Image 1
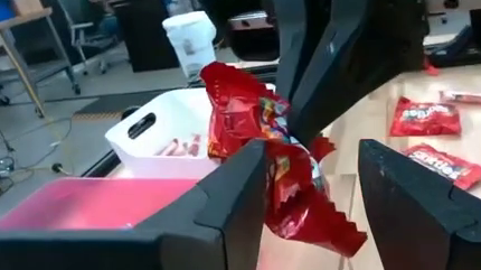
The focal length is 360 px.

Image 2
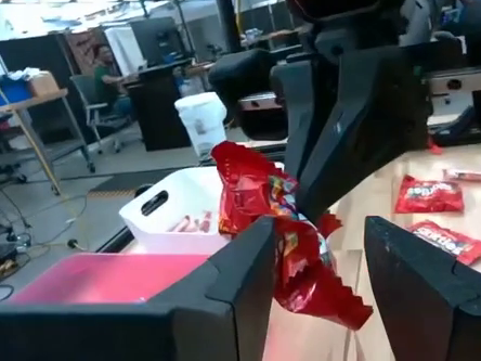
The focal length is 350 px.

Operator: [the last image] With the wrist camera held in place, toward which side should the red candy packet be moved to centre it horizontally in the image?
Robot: left
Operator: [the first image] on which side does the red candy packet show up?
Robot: right
